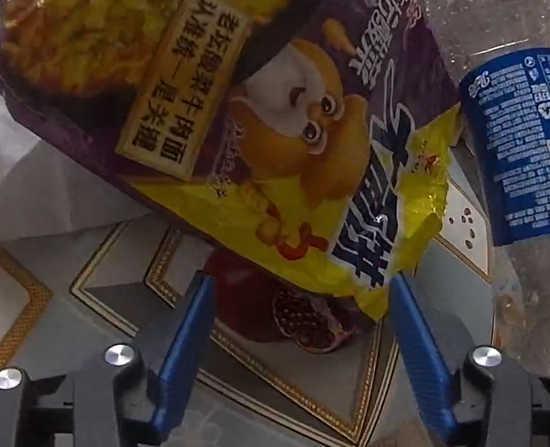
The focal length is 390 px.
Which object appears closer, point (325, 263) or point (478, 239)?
point (325, 263)

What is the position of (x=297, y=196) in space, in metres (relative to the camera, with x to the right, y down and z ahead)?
(0.008, -0.010, 0.142)

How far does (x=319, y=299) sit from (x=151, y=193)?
9.2 cm

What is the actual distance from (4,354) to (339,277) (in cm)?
13.0

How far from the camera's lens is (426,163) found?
0.184 m

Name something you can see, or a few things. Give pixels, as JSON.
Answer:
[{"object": "noodle bag", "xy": [195, 62]}]

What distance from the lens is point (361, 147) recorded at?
6.13 inches

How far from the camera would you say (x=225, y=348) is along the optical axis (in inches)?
5.82

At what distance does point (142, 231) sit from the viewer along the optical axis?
0.503 ft

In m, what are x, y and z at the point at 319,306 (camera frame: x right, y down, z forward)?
(0.020, 0.037, 0.172)

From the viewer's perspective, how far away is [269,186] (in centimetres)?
13.5

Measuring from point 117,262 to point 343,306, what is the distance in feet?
0.324

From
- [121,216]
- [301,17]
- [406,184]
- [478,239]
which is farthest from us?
[478,239]

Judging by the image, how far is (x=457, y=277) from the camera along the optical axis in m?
0.222

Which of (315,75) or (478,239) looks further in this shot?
(478,239)

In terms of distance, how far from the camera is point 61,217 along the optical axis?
0.135m

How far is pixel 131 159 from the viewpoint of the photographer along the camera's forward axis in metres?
0.110

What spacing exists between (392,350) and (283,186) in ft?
0.334
